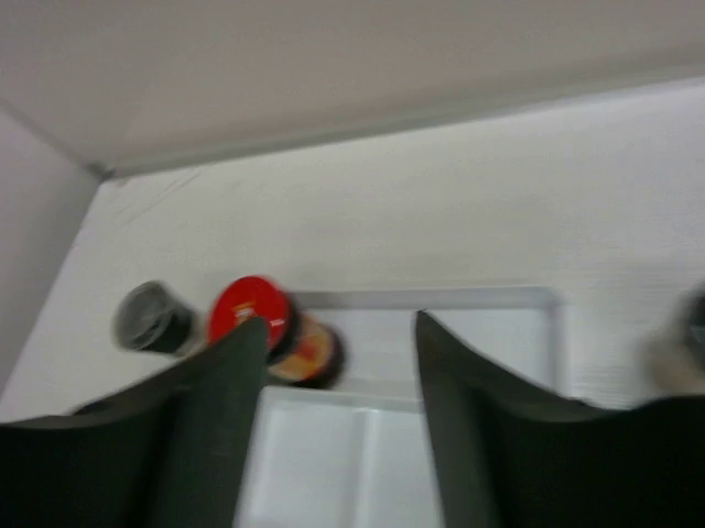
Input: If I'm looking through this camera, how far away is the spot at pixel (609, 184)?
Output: 40.0 cm.
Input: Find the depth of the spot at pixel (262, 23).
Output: 45.1 cm.
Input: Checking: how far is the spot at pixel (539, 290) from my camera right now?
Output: 34.5 cm.
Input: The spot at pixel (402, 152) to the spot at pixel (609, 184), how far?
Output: 21.8 cm.
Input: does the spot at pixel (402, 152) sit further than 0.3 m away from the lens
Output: Yep.
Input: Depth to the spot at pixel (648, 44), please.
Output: 39.8 cm.
